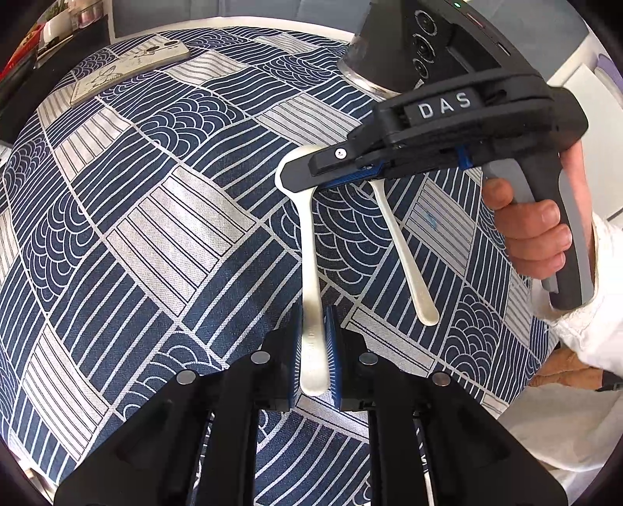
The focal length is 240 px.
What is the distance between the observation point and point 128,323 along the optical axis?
0.099 metres

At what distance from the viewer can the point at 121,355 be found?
0.092 metres

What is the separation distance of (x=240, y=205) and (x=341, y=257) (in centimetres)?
7.1

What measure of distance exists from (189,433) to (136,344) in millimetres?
81

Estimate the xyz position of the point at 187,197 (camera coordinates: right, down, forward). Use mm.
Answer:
(-77, -35, 134)

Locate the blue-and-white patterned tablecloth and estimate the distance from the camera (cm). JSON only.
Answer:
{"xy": [156, 234], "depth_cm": 12.1}

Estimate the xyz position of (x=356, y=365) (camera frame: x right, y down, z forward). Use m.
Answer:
(0.016, 0.040, 0.077)

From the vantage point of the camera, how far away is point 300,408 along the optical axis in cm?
11.0

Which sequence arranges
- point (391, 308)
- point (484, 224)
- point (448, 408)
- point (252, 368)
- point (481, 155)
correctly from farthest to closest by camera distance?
point (484, 224) → point (391, 308) → point (481, 155) → point (252, 368) → point (448, 408)

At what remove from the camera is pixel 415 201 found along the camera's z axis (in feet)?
0.611

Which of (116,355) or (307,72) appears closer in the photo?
(116,355)

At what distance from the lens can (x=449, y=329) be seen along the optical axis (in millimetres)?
153

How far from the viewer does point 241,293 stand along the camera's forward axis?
12.4 centimetres

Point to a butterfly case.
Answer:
(129, 66)

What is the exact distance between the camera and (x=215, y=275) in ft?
0.405

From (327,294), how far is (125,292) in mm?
118

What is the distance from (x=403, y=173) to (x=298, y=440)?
0.183 m

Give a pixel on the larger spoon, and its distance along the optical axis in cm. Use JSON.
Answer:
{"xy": [310, 249], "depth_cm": 13.5}

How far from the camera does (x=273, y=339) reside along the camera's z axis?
92mm

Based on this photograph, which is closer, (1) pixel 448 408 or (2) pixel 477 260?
(1) pixel 448 408
